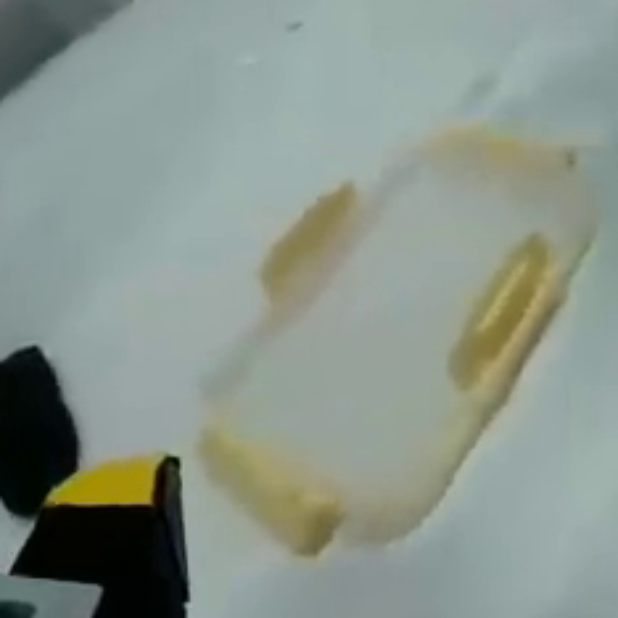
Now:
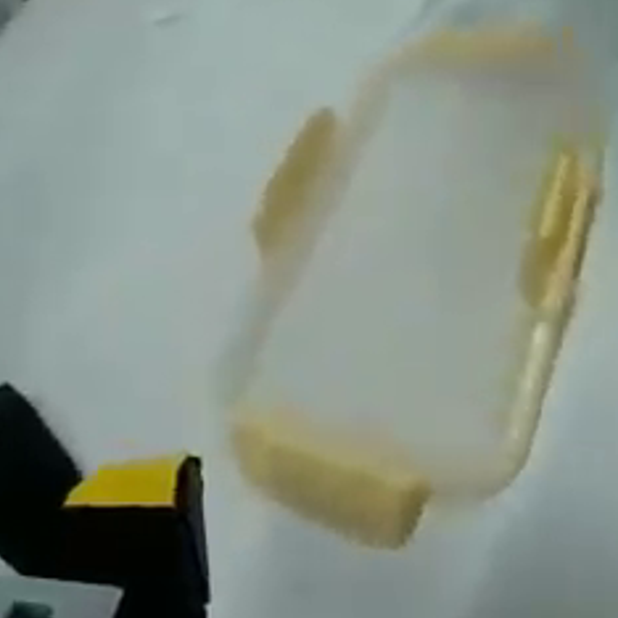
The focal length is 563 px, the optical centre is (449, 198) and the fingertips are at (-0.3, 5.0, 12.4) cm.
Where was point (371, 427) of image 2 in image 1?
[313, 455]
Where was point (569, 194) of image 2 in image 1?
[522, 297]
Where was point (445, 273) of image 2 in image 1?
[408, 344]
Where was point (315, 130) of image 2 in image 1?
[333, 202]
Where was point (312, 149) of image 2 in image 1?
[325, 219]
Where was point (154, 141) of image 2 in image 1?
[209, 170]
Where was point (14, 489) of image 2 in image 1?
[19, 440]
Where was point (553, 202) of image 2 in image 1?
[499, 303]
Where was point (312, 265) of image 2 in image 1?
[308, 313]
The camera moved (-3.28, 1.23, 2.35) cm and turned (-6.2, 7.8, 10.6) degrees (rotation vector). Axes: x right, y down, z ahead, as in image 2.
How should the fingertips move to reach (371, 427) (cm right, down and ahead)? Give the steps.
Match in image 1: (313, 455)
Lens distortion: large, but it has little effect on this depth
Without the rotation = (313, 455) rotated by (6.2, -7.8, -10.6) degrees = (282, 420)
Shift in x = 282 - 371 = -89 px
Pixels from centre = 282 - 449 = -167 px
Depth = (focal length * move right - pixels from centre * move ahead) / shift = (563 * (-3.28) - (-167) * 2.35) / (-89) = (-1846.64 - (-392.45)) / (-89) = -1454.19 / (-89) = 16.3 cm
Right of the camera ~ -2.4 cm
Down from the camera ~ 7.1 cm
From the fingertips = (right, down, depth) - fingertips = (-2.4, 7.1, 16.3) - (-0.3, 5.0, 12.4) = (-2.1, 2.1, 3.9) cm
Between the fingers? no
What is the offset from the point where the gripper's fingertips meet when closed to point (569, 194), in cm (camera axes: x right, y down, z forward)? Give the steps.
Match in image 1: (522, 297)
Lens distortion: small
Without the rotation = (522, 297) rotated by (6.2, -7.8, -10.6) degrees = (456, 227)
Shift in x = 456 - 569 = -113 px
Pixels from centre = 456 - 449 = 7 px
Depth = (focal length * move right - pixels from centre * move ahead) / shift = (563 * (-3.28) - 7 * 2.35) / (-113) = (-1846.64 - 16.45) / (-113) = -1863.09 / (-113) = 16.5 cm
Right of the camera = (x - centre x) * depth / focal length = (569 - 449) * 16.5 / 563 = 3.5 cm
Down from the camera = (y - centre y) * depth / focal length = (194 - 198) * 16.5 / 563 = -0.1 cm
From the fingertips = (right, down, depth) - fingertips = (3.5, -0.1, 16.5) - (-0.3, 5.0, 12.4) = (3.8, -5.1, 4.1) cm
Between the fingers? no
